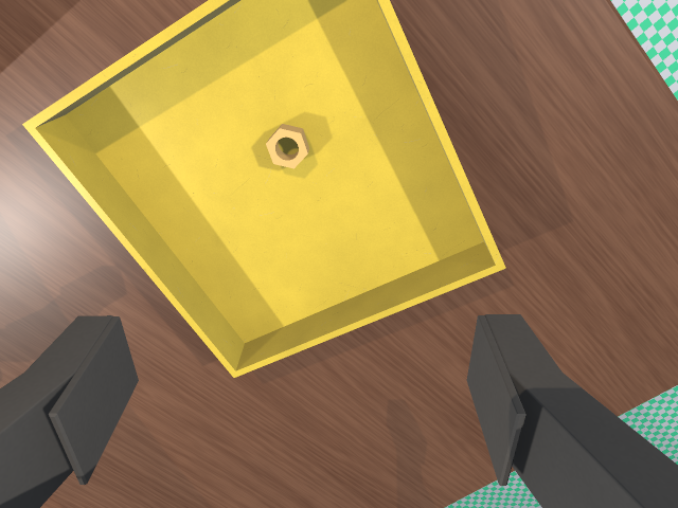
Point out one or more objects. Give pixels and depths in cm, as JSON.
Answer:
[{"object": "tray", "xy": [257, 217], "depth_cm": 27.9}, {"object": "nut", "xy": [280, 155], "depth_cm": 25.4}]

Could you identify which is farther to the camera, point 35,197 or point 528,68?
point 35,197

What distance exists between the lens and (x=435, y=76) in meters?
0.241

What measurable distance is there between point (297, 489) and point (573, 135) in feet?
1.108

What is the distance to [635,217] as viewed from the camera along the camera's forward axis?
0.274 m

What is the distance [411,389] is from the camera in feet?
1.127

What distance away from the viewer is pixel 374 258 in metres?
0.289

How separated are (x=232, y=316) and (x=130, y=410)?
0.418 feet

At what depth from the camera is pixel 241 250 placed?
29.0cm

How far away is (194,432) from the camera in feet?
1.224

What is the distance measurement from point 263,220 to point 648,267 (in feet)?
0.757

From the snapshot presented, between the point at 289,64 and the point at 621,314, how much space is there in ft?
0.826

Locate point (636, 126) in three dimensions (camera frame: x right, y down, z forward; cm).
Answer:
(15.3, -6.6, 25.0)

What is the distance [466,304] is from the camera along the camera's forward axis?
0.307 meters

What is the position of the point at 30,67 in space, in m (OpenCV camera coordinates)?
(-0.159, -0.096, 0.246)

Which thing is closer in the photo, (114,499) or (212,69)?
(212,69)

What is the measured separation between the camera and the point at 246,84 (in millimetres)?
243
